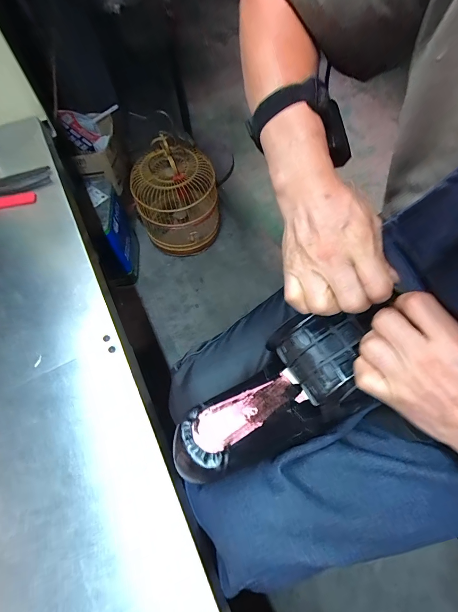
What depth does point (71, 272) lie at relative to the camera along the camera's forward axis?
49.5 centimetres

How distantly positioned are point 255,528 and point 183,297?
43.47 inches

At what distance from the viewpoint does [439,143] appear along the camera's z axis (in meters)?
0.215

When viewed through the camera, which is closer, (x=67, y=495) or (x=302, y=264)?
(x=302, y=264)

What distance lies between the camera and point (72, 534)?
0.330 meters

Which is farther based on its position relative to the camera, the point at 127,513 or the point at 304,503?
the point at 127,513

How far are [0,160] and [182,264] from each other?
789 mm

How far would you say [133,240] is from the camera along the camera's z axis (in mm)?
1251

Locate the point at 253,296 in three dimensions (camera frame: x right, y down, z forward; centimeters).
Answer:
(10.4, -4.2, 130.0)

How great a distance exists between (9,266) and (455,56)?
1.956ft

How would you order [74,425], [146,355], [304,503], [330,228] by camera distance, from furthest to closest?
[146,355]
[74,425]
[304,503]
[330,228]

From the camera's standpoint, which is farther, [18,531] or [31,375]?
[31,375]

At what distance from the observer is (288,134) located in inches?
11.06

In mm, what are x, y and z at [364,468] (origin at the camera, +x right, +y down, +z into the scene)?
(135, 162, 302)

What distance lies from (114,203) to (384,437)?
116.2 cm

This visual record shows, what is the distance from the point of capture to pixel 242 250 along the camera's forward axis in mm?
1398

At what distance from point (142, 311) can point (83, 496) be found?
981mm

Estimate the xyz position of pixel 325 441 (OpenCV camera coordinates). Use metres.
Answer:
(0.102, 0.143, 0.318)

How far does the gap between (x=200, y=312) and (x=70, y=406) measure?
912mm

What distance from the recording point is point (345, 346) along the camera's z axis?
28.3cm

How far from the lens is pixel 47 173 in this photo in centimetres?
59.4

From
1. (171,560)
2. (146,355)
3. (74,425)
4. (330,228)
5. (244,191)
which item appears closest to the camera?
(330,228)

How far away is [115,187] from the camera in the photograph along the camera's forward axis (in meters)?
1.245
